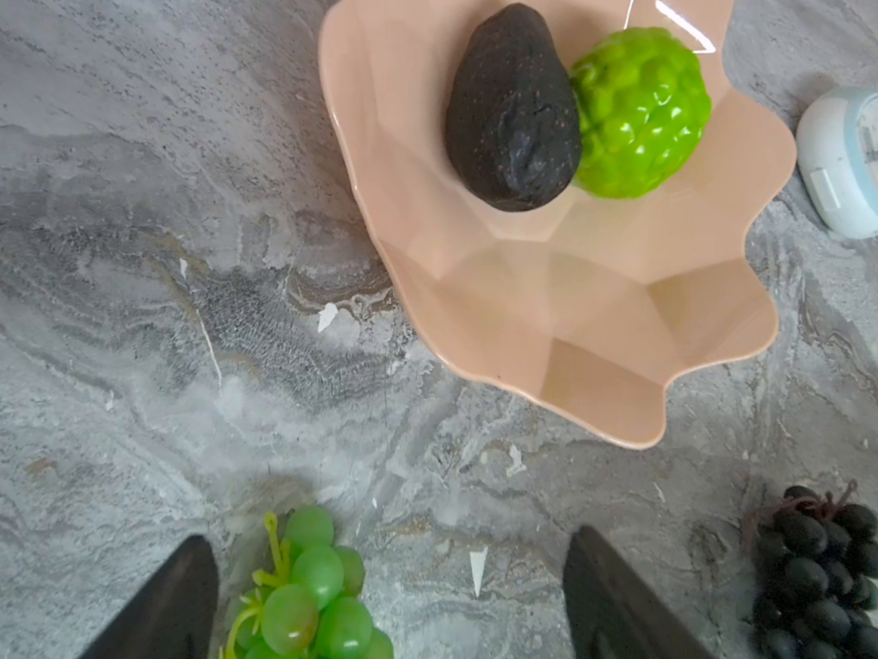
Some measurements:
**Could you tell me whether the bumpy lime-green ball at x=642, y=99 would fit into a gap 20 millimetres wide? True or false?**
false

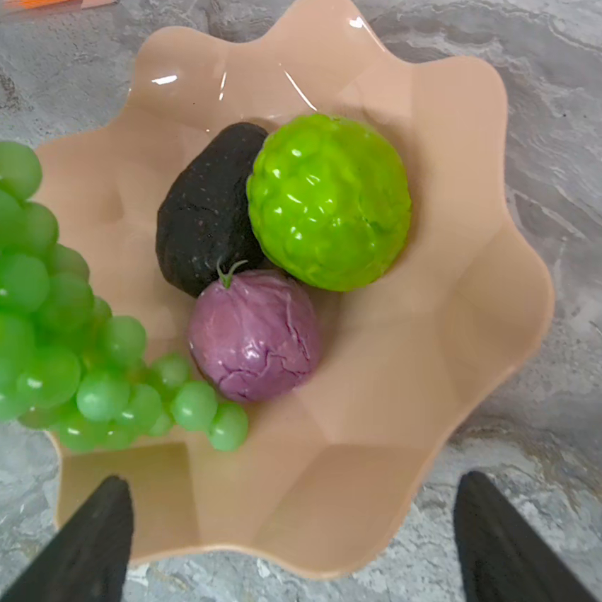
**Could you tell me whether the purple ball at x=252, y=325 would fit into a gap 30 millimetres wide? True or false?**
false

